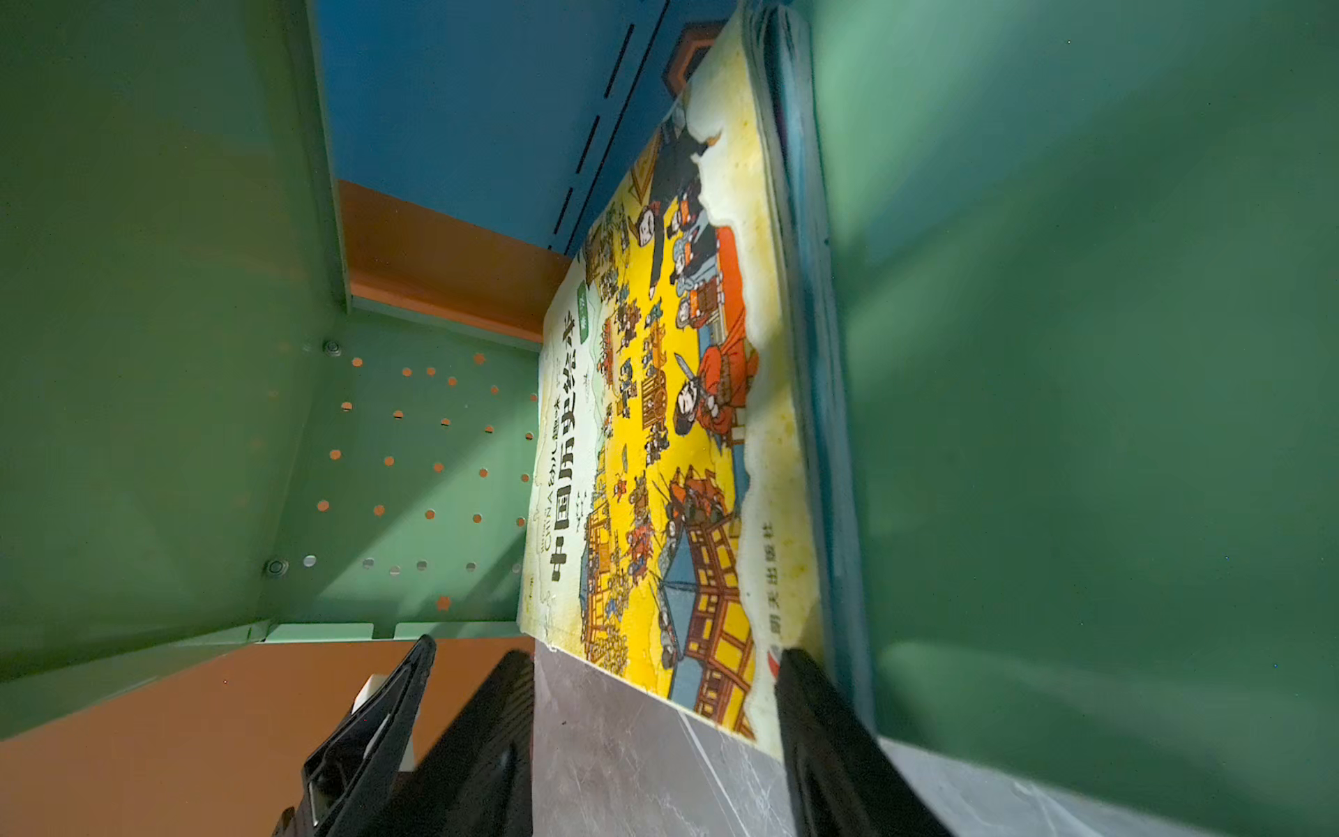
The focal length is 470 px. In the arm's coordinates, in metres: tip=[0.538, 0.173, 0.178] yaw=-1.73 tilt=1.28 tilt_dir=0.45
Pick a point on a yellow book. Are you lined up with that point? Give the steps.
Yellow book: at (674, 471)
Going straight down, the gripper lands at: (758, 668)
Gap right in the picture ≈ -0.028 m
Gap up in the picture ≈ 0.051 m
Picture right, in the arm's axes = (cos(yaw), sin(yaw)) = (cos(-1.73), sin(-1.73)) = (-0.159, -0.987)
Picture up, in the arm's axes = (-sin(yaw), cos(yaw)) = (0.987, -0.159)
Move = gap right × picture right + gap up × picture up = -0.028 × (-0.159, -0.987) + 0.051 × (0.987, -0.159) = (0.055, 0.020) m
Target = tip + move = (0.538, 0.173) + (0.055, 0.020) = (0.593, 0.193) m
Distance to move = √(0.055² + 0.020²) = 0.059 m
Lined up (within 0.02 m)? 0.059 ≥ 0.02, so no
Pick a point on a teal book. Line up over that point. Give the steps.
Teal book: at (834, 434)
Going straight down, the gripper lands at: (758, 668)
Gap right in the picture ≈ 0.028 m
Gap up in the picture ≈ 0.044 m
Picture right, in the arm's axes = (cos(yaw), sin(yaw)) = (cos(-1.73), sin(-1.73)) = (-0.159, -0.987)
Picture up, in the arm's axes = (-sin(yaw), cos(yaw)) = (0.987, -0.159)
Move = gap right × picture right + gap up × picture up = 0.028 × (-0.159, -0.987) + 0.044 × (0.987, -0.159) = (0.039, -0.035) m
Target = tip + move = (0.538, 0.173) + (0.039, -0.035) = (0.577, 0.138) m
Distance to move = √(0.039² + (-0.035)²) = 0.052 m
Lined up to begin with (within 0.02 m)? 0.052 ≥ 0.02, so no
